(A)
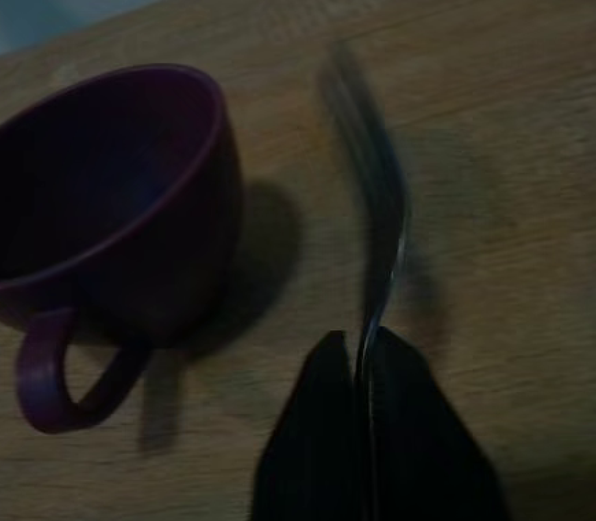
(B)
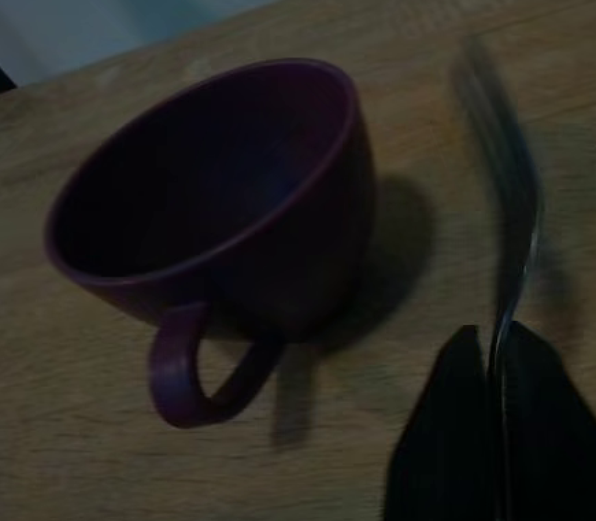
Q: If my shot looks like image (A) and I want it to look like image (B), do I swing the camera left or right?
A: left
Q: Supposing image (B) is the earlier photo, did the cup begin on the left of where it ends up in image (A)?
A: no
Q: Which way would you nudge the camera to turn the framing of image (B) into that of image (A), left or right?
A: right
